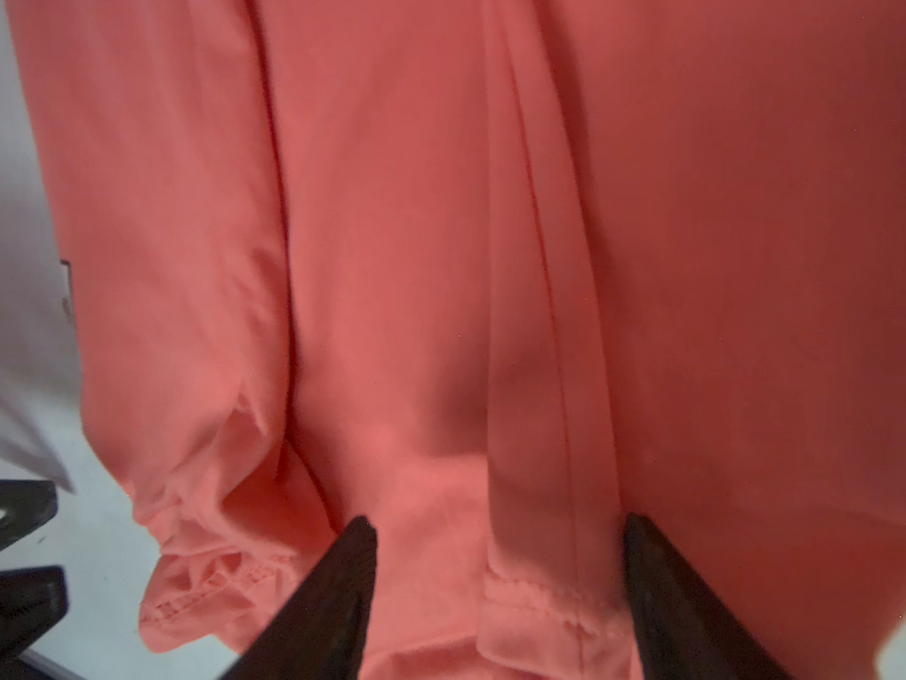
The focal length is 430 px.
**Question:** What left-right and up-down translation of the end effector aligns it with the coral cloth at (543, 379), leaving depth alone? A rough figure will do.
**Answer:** Right 0.01 m, up 0.03 m.

